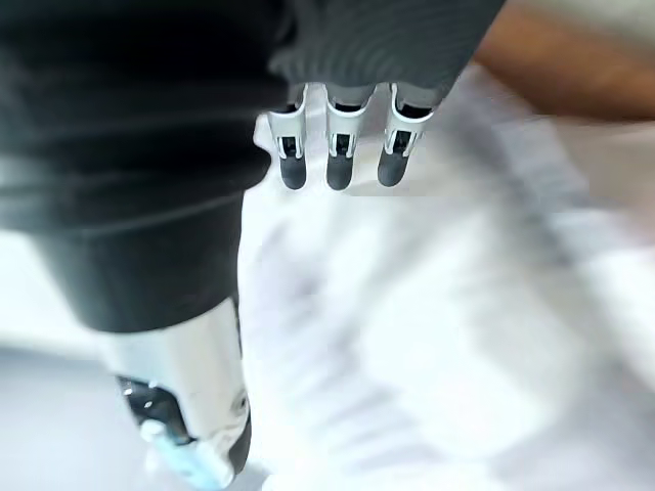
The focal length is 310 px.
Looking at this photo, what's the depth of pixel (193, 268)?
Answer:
63mm
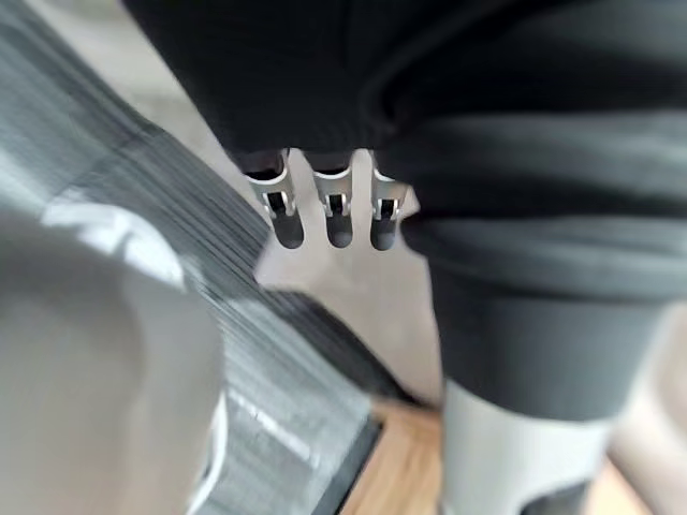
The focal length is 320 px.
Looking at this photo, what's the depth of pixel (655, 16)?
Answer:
40mm
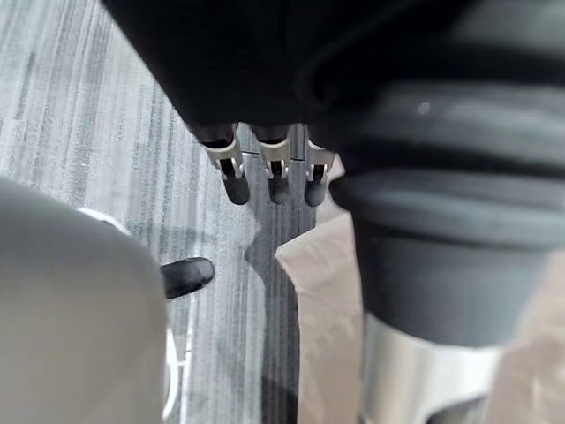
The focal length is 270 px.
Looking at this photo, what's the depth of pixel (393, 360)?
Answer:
72mm
